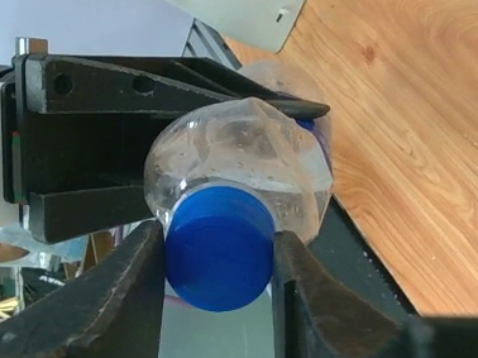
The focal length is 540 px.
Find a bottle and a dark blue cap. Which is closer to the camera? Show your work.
Bottle: at (237, 162), depth ≈ 17.1 cm
Dark blue cap: at (221, 228), depth ≈ 13.8 cm
Compare the depths: 13.8 < 17.1
Answer: dark blue cap
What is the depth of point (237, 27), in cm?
55.8
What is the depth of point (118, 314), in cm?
9.3
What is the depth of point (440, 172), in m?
0.378
